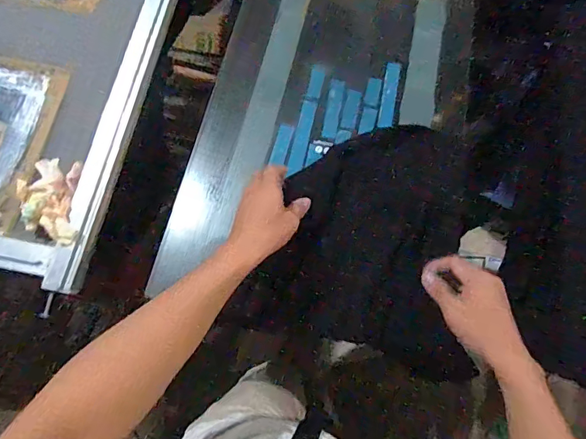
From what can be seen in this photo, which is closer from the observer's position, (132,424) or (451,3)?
(132,424)

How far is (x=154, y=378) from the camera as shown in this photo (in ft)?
1.399

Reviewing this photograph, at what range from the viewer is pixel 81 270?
607mm

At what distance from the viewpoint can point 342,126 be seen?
667 millimetres

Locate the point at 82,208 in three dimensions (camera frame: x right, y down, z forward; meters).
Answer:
(-0.286, -0.019, 0.610)

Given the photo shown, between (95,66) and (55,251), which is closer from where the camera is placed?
(55,251)

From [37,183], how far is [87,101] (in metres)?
0.154

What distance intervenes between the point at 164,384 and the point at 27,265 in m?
0.303

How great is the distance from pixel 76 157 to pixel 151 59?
187 millimetres

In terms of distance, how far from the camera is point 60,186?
61.4cm

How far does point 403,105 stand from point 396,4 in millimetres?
228

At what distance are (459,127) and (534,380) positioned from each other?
35.7 cm

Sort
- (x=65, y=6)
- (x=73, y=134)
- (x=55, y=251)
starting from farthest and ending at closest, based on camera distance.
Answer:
(x=65, y=6) → (x=73, y=134) → (x=55, y=251)

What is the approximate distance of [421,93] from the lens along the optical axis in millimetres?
688

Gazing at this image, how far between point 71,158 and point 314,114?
0.367 meters

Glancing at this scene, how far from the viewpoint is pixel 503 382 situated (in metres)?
0.443

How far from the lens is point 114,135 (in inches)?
25.06

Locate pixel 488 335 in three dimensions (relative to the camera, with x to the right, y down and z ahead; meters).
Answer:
(0.212, 0.123, 0.459)

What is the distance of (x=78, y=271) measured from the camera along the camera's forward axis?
60.3 centimetres

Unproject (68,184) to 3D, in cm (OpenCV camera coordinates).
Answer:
(-31.3, -5.3, 62.3)

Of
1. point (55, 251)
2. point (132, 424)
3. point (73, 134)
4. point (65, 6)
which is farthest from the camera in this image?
point (65, 6)

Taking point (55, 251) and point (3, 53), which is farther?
point (3, 53)

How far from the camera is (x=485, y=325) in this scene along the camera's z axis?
18.17 inches
